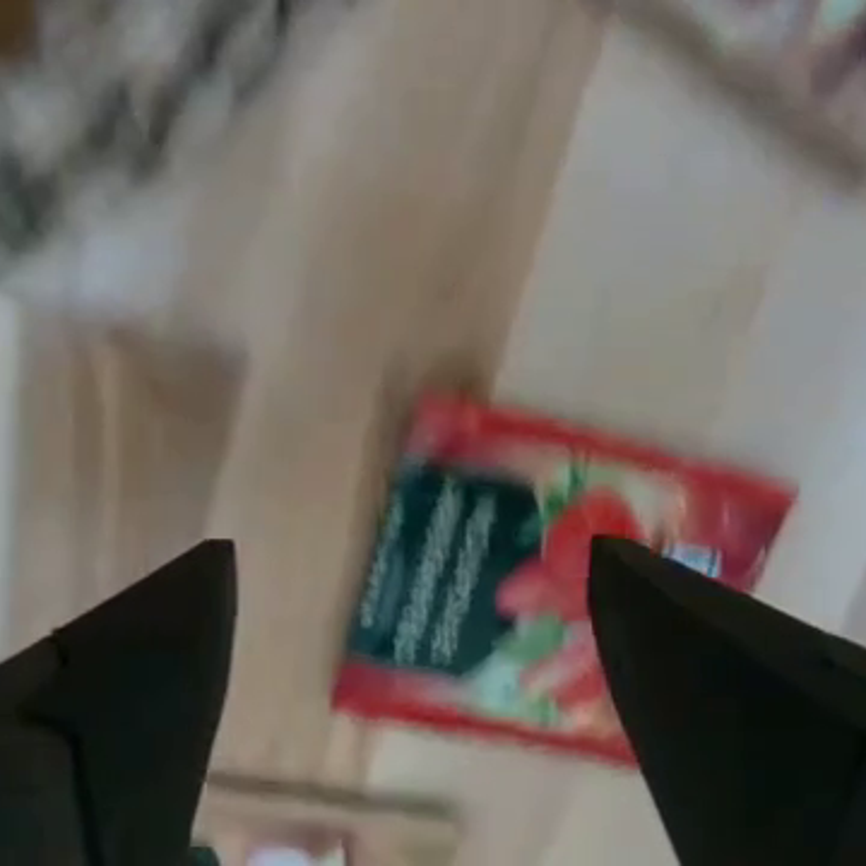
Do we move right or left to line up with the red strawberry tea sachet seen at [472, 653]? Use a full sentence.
The red strawberry tea sachet seen at [472, 653] lies to the gripper's right.
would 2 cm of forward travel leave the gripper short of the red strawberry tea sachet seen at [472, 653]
yes
